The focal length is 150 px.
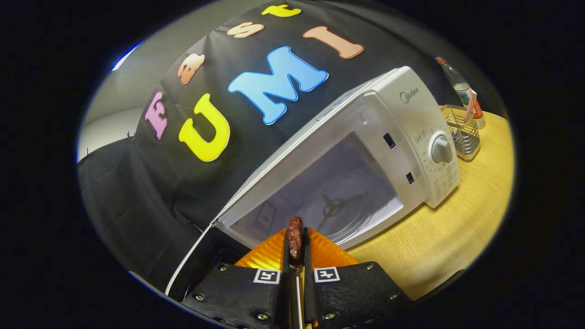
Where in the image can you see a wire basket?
[464, 132]

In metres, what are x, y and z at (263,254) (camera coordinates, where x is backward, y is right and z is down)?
(-0.087, -0.023, 0.067)

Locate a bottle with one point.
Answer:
(461, 89)

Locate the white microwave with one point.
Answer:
(366, 151)

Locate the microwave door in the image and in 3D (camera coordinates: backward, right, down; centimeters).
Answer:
(192, 260), at (-11.8, -13.3, 13.1)

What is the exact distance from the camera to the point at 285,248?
9.7 centimetres

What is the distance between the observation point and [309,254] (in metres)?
0.087

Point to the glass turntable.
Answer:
[338,210]

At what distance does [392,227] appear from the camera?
0.213 metres

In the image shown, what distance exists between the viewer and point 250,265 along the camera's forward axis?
0.072m

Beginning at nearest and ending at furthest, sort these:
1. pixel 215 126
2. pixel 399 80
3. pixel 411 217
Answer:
1. pixel 399 80
2. pixel 411 217
3. pixel 215 126

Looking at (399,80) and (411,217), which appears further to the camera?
(411,217)

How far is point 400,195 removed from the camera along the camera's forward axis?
0.605ft

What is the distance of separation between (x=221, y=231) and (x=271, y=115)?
0.514 metres

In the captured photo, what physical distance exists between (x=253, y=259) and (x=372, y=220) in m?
0.230

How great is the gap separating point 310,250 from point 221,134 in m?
0.663

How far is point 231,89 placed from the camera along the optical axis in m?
0.523

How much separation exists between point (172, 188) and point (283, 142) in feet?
2.450

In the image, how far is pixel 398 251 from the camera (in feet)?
0.530

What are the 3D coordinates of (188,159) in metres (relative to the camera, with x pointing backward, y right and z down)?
(-0.635, -0.563, -0.068)

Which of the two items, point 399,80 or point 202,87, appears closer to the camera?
point 399,80

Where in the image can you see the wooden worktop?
(438,238)

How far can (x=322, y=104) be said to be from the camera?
53.6 centimetres
